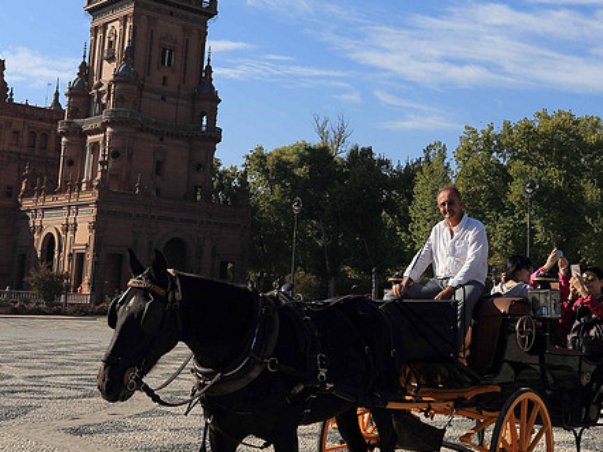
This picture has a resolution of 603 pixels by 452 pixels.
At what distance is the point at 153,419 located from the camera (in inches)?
473

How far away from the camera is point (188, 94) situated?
220ft

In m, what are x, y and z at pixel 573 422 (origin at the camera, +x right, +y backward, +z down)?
(2.37, -7.33, 1.70)

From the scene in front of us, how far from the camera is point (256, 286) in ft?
19.1

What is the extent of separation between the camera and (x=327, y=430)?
7.42 m

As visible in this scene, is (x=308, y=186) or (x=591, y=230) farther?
(x=308, y=186)

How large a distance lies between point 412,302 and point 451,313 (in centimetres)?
36

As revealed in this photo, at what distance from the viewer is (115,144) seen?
62.2 metres

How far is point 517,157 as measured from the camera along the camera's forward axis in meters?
53.8

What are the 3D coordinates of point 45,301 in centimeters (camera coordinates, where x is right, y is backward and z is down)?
(-1428, -5054, 407)

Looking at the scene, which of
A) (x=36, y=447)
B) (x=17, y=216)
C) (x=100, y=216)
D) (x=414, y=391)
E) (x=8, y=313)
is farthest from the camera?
(x=17, y=216)

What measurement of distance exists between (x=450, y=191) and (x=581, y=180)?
48.1 meters

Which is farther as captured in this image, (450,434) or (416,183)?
(416,183)

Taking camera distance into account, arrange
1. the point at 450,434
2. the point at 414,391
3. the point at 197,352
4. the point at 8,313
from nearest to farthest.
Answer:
the point at 197,352, the point at 414,391, the point at 450,434, the point at 8,313

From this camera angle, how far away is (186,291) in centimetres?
531

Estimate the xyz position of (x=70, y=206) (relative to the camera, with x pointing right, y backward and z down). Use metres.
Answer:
(-16.23, -62.47, -1.55)

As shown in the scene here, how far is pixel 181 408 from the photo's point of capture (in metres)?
13.9

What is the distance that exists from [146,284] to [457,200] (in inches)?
126

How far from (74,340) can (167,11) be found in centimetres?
4285

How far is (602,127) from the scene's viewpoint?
2269 inches

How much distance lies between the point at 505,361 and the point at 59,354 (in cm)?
1715

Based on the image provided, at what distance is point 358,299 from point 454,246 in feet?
4.49

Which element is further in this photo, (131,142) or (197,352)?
(131,142)
